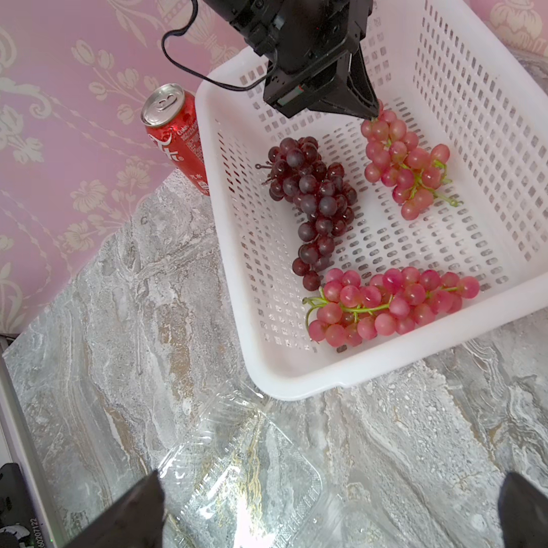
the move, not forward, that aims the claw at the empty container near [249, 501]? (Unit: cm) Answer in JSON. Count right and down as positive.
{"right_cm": -7.1, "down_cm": 20.9}
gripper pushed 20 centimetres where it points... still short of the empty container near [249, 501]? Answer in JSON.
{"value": false}
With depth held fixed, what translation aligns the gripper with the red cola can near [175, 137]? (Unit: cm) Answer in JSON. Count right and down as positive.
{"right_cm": -16.3, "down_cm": -6.9}
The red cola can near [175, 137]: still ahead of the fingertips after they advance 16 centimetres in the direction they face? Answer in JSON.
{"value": true}
